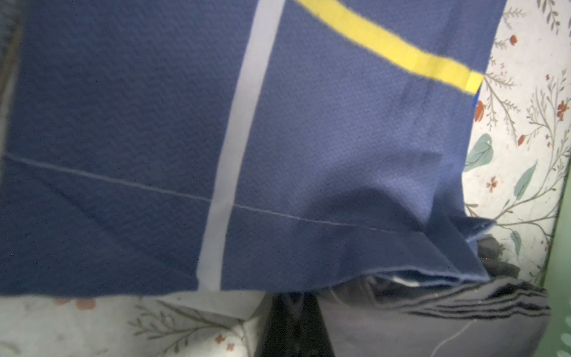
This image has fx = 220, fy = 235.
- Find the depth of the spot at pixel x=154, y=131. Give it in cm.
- I'd say 6.3cm.
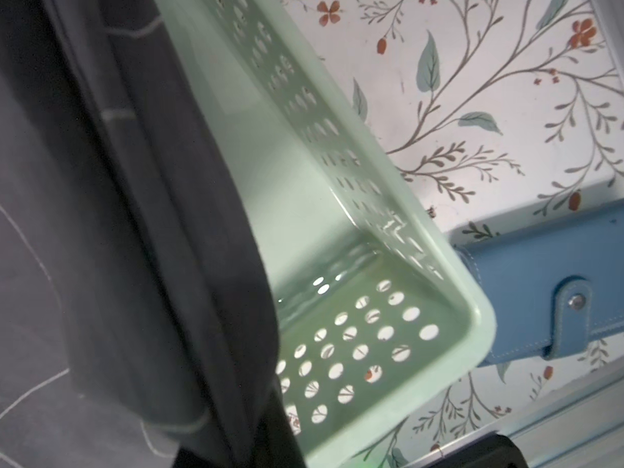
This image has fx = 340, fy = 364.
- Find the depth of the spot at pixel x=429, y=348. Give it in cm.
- I'd say 16.8cm.
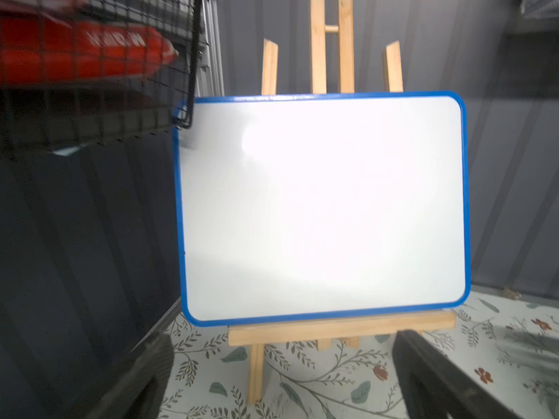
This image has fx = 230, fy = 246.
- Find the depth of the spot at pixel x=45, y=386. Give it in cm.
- I'd say 25.0cm.
